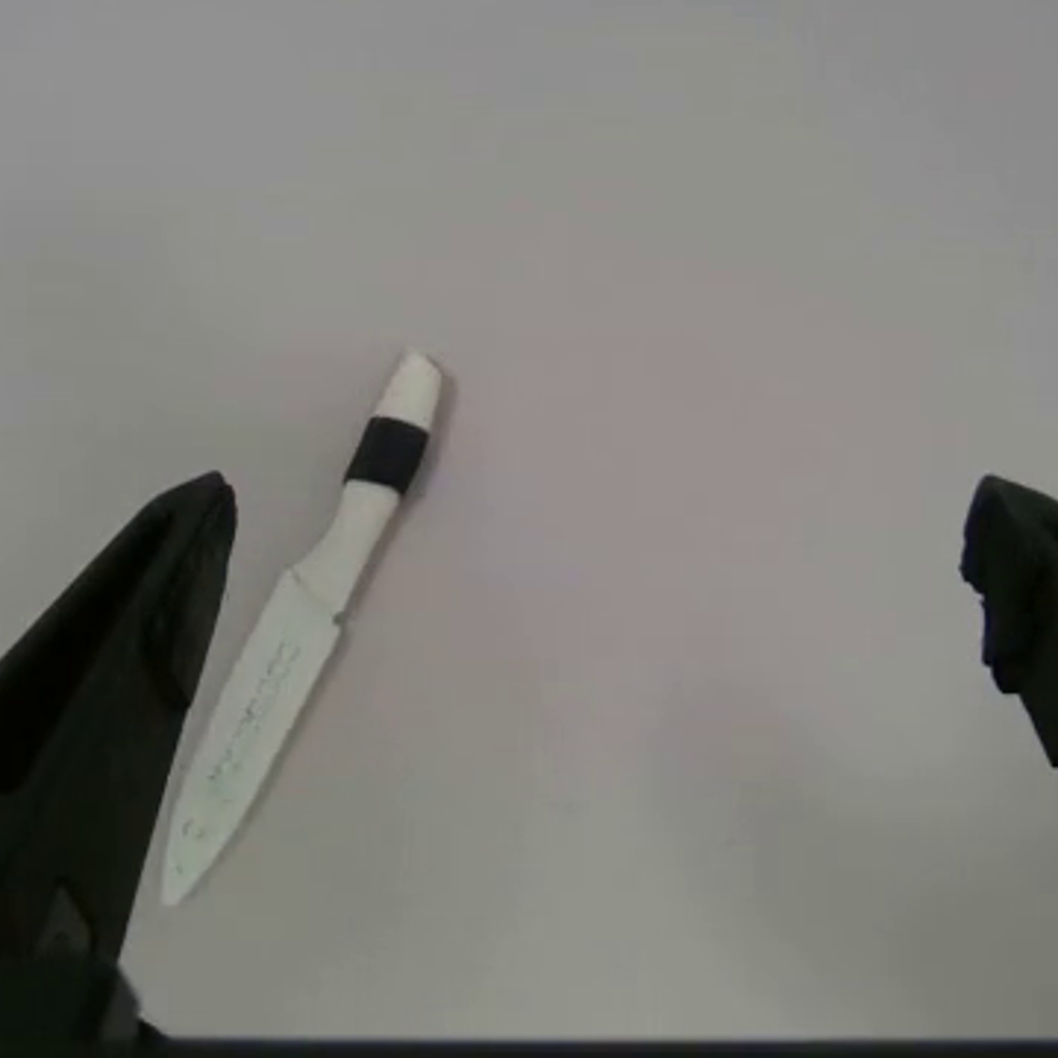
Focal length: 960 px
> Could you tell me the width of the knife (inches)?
approx. 1.1 in
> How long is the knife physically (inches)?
approx. 7.7 in
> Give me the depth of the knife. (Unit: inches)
approx. 12.6 in
